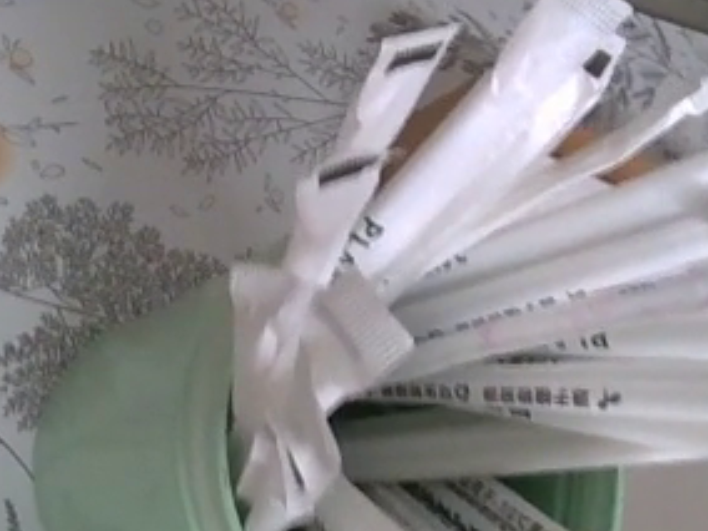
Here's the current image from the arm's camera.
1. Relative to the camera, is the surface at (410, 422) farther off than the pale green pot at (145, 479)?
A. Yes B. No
A
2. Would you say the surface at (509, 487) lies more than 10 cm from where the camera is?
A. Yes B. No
A
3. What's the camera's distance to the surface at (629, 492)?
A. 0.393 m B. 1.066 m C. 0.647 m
A
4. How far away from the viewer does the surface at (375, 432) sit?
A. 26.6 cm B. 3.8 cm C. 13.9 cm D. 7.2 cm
A
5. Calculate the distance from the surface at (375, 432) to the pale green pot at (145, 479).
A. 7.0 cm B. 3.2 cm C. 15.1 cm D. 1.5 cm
A
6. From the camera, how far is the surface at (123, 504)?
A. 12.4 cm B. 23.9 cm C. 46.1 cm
B
